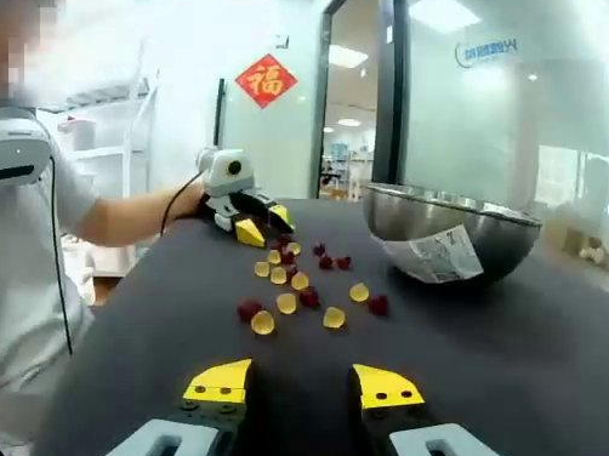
**Question:** Which is farther away in this picture, the surface at x=366, y=280 or the surface at x=329, y=36? Use a full sentence.
**Answer:** When the surface at x=366, y=280 and the surface at x=329, y=36 are compared by camera distance, the farther is the surface at x=329, y=36.

**Question:** How far off is the surface at x=227, y=157 from the dark door post seen at x=387, y=68, in inches? Use a full sentence. If it isn't there, say "not visible".
**Answer:** The segment joining the dark door post seen at x=387, y=68 and the surface at x=227, y=157 has a length of 34.2 inches.

**Question:** What's the as-the-crow-flies distance from the surface at x=420, y=343 to the surface at x=137, y=311, in inches? Use a full sentence.
**Answer:** The direct distance between the surface at x=420, y=343 and the surface at x=137, y=311 works out to 7.8 inches.

**Question:** what depth is the red diamond-shaped paper sign at
[inches] Use a full sentence. If it isn't there, say "not visible".
**Answer:** The distance between the camera and the red diamond-shaped paper sign comes out to 66.9 inches.

